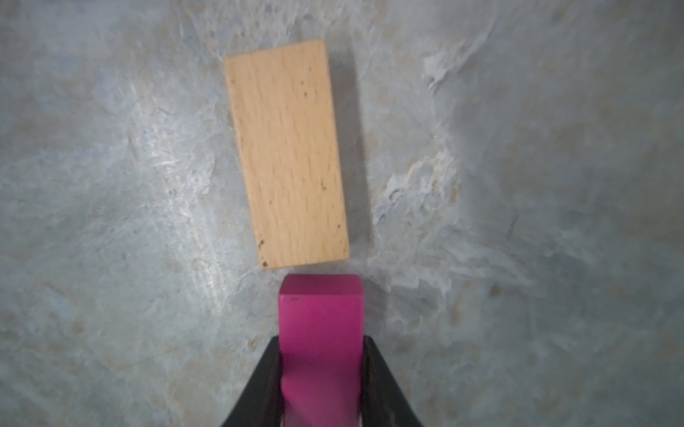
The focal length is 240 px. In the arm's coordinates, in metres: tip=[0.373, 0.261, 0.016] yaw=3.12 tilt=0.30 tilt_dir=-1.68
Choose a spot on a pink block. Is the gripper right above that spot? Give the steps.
Pink block: pixel (319, 300)
Going straight down, the gripper lands at: (328, 350)
Error right in the picture ~ -0.004 m
Error up in the picture ~ 0.027 m
Picture right, in the arm's axes = (cos(yaw), sin(yaw)) = (cos(3.12), sin(3.12)) = (-1.000, 0.022)
Picture up, in the arm's axes = (-sin(yaw), cos(yaw)) = (-0.022, -1.000)
Move = error right * picture right + error up * picture up = -0.004 * (-1.000, 0.022) + 0.027 * (-0.022, -1.000) = (0.003, -0.027) m
New position = tip + move = (0.373, 0.261) + (0.003, -0.027) = (0.376, 0.234) m
Distance to move = sqrt(0.003**2 + (-0.027)**2) = 0.027 m
Lined up (within 0.02 m)? 0.027 >= 0.02, so no
